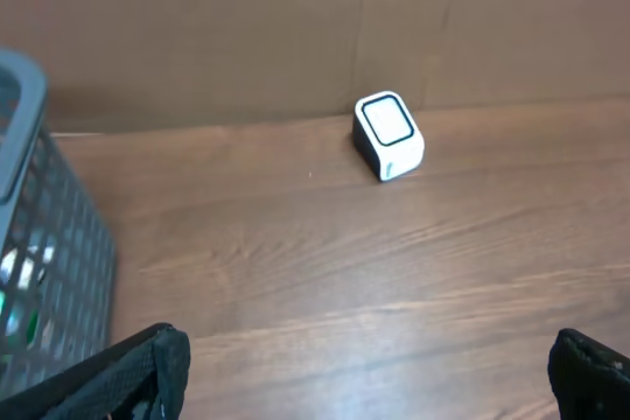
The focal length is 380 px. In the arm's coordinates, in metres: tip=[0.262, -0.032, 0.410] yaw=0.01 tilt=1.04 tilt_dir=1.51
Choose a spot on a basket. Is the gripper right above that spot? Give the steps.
Basket: pixel (50, 237)
Spot straight below the gripper: below the image
Offset right in the image ≈ -0.254 m
Offset up in the image ≈ 0.138 m
Image right, in the arm's axes = (cos(yaw), sin(yaw)) = (cos(0.01), sin(0.01)) = (1.000, 0.010)
Image up, in the arm's axes = (-sin(yaw), cos(yaw)) = (-0.010, 1.000)
Move = offset right × image right + offset up × image up = -0.254 × (1.000, 0.010) + 0.138 × (-0.010, 1.000) = (-0.255, 0.135) m
New position = tip + move = (0.262, -0.032) + (-0.255, 0.135) = (0.007, 0.103) m
Distance to move = √((-0.255)² + 0.135²) = 0.289 m
Lined up (within 0.02 m)? 0.289 ≥ 0.02, so no
